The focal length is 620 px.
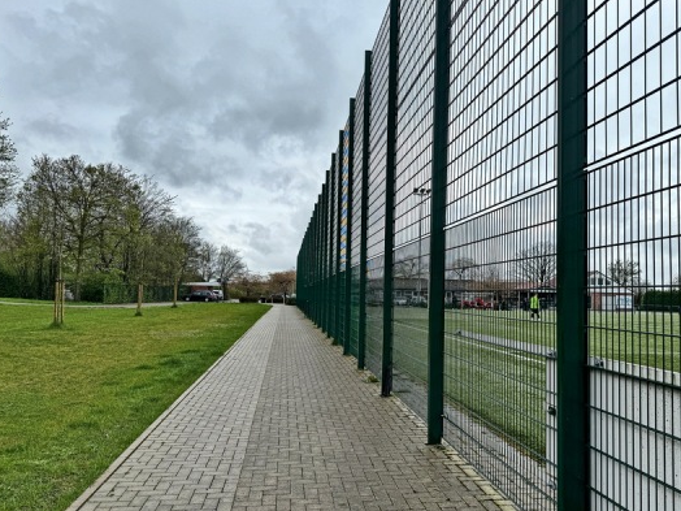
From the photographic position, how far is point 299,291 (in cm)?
4444

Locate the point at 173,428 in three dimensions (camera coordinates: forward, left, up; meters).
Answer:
(6.56, 1.77, -1.83)

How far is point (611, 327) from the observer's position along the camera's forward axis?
108 inches

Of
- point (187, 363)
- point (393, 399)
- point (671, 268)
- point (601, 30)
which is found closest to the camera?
point (671, 268)

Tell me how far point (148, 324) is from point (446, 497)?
22.7 m

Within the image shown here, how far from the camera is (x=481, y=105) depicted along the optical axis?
15.2ft

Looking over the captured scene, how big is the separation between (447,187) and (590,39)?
2.58m

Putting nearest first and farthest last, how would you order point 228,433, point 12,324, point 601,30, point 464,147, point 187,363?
1. point 601,30
2. point 464,147
3. point 228,433
4. point 187,363
5. point 12,324

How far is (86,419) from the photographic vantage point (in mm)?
6986

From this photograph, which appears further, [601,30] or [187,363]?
[187,363]

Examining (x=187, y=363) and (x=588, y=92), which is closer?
(x=588, y=92)

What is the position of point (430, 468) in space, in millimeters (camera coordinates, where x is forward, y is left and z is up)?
(4972, -734, -1729)

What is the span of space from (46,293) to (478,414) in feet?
179

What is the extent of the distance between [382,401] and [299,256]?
34446 millimetres

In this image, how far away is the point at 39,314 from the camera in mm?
27927

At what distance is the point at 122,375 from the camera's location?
1073 cm

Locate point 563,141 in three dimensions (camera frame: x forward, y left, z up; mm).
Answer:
(3072, -1121, 575)

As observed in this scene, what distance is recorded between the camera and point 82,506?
163 inches

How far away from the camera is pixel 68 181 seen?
42896mm

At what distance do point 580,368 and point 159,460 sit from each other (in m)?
3.75

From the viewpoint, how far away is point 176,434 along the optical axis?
626cm

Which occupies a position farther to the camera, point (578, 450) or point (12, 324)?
point (12, 324)

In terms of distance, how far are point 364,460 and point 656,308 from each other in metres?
3.41
